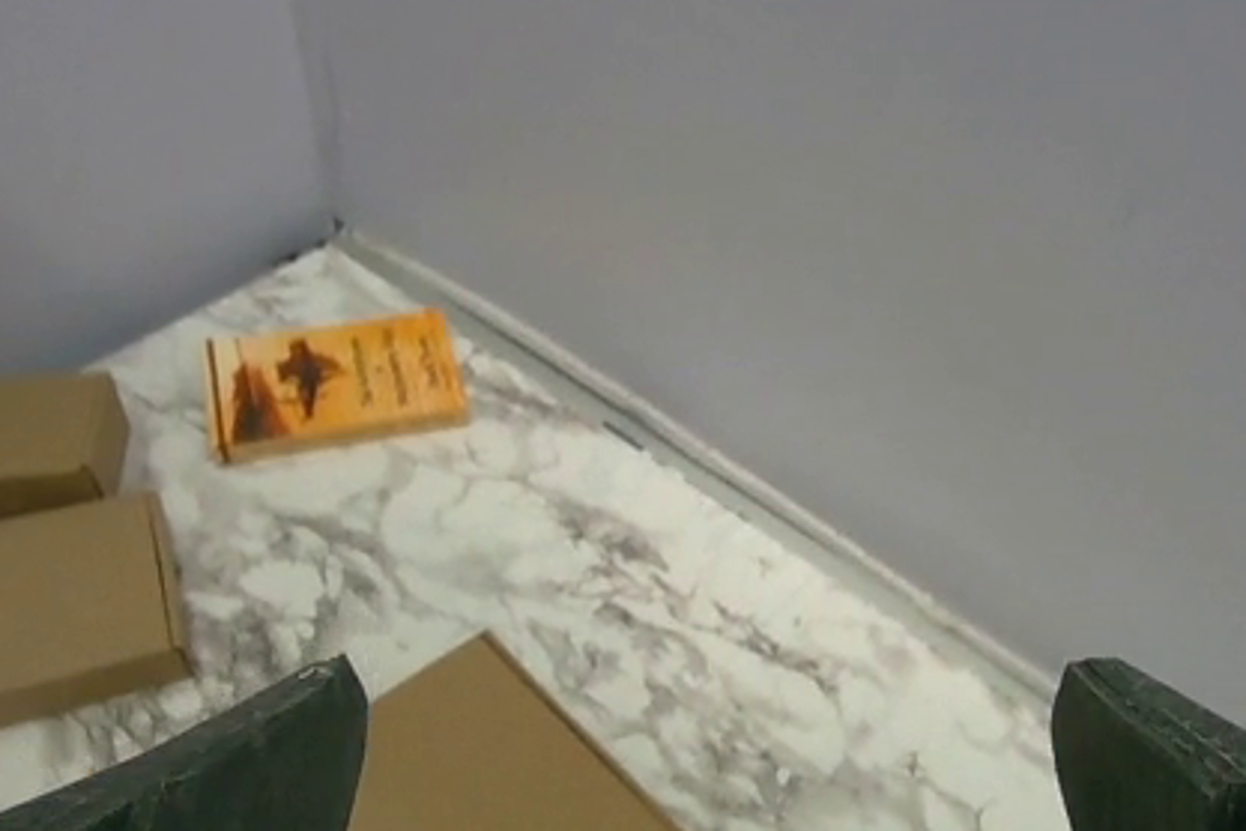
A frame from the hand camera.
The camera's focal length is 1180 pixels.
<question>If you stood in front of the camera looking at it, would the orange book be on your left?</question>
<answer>no</answer>
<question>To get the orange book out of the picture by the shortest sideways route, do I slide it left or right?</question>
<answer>left</answer>
